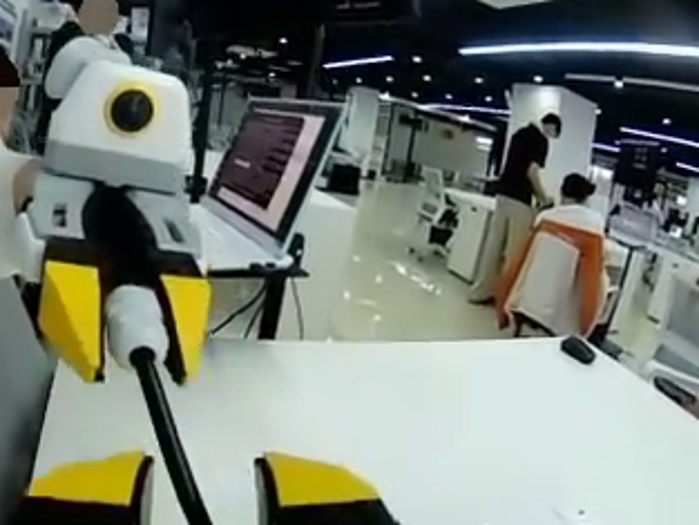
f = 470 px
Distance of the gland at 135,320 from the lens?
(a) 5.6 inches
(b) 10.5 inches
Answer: a
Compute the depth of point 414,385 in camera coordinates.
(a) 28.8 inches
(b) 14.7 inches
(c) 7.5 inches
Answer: a
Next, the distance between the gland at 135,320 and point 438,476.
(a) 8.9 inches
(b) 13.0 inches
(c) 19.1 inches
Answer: c
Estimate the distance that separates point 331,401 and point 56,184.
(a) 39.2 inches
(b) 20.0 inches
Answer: b
